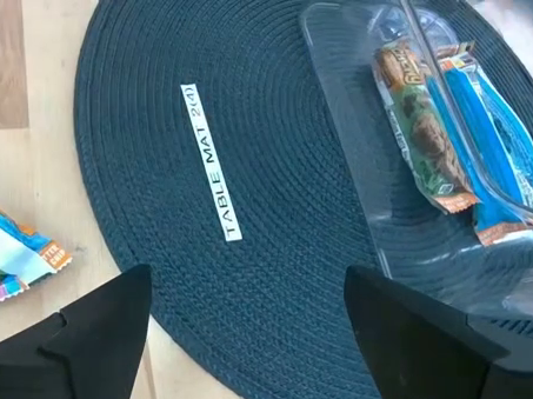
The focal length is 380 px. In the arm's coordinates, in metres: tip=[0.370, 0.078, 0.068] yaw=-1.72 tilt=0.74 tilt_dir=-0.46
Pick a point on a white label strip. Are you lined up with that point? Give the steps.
White label strip: pixel (212, 159)
Where the gripper would land if it went straight down: (190, 304)
Gap right in the picture ~ 0.011 m
Gap up in the picture ~ 0.077 m
Picture right, in the arm's axes = (cos(yaw), sin(yaw)) = (cos(-1.72), sin(-1.72)) = (-0.149, -0.989)
Picture up, in the arm's axes = (-sin(yaw), cos(yaw)) = (0.989, -0.149)
Move = gap right * picture right + gap up * picture up = 0.011 * (-0.149, -0.989) + 0.077 * (0.989, -0.149) = (0.075, -0.022) m
Goal = tip + move = (0.370, 0.078) + (0.075, -0.022) = (0.445, 0.056) m
Distance to move = sqrt(0.075**2 + (-0.022)**2) = 0.078 m
Lined up (within 0.02 m)? 0.078 >= 0.02, so no
